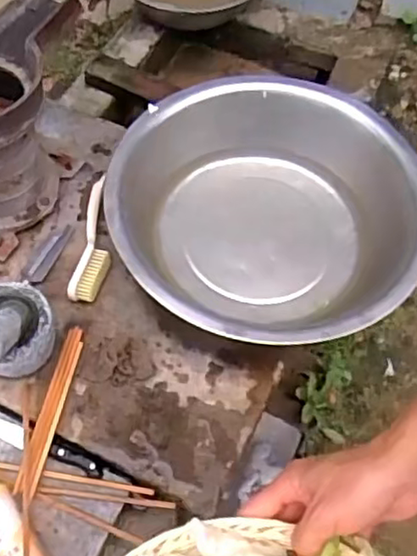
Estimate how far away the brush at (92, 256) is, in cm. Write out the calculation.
Edges: (105, 175), (74, 302)
Real span parallel to the image plane ≈ 19.7 cm
Span in pixels = √((105 − 74)² + (302 − 175)²) = 131 px
Focal length ≈ 650 px
Distance = focal length × real span ÷ span in pixels = 650 × 19.7 ÷ 131 = 97.7 cm
